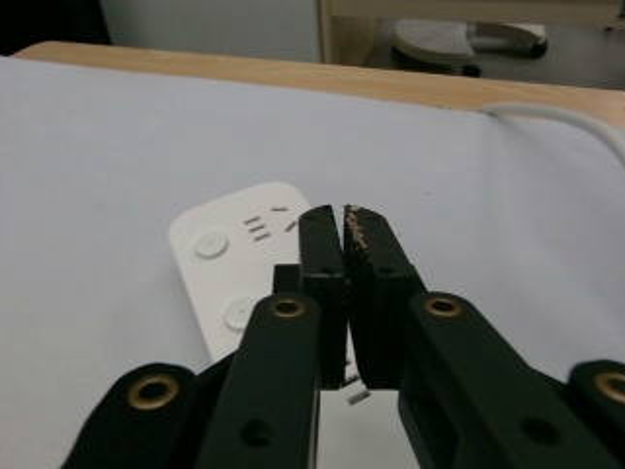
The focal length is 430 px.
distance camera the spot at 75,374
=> 182 millimetres
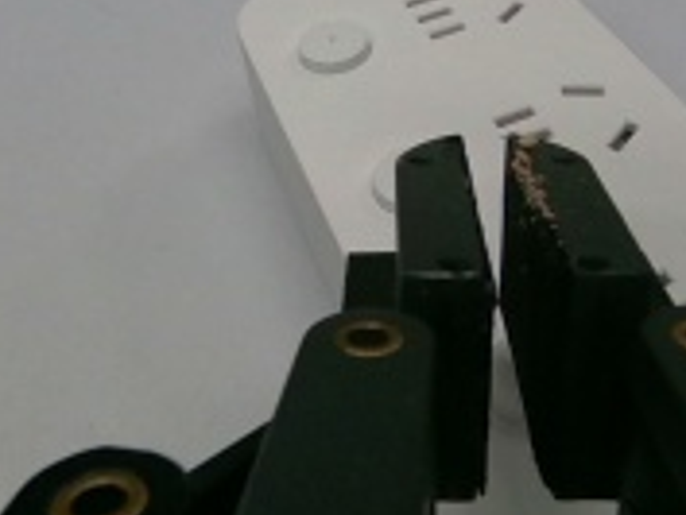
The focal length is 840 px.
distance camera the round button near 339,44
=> 165 millimetres
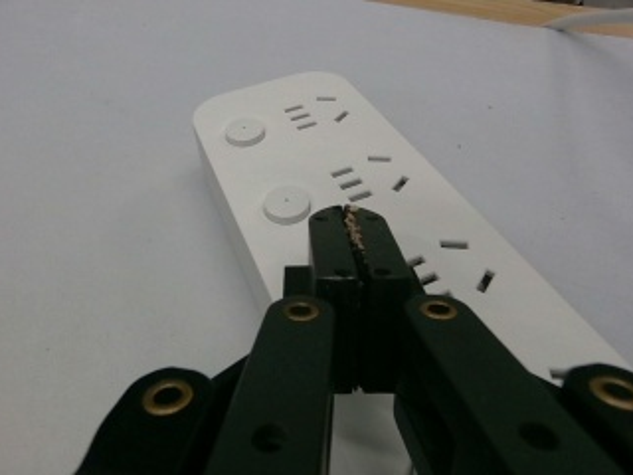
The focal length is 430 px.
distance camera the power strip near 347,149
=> 149 millimetres
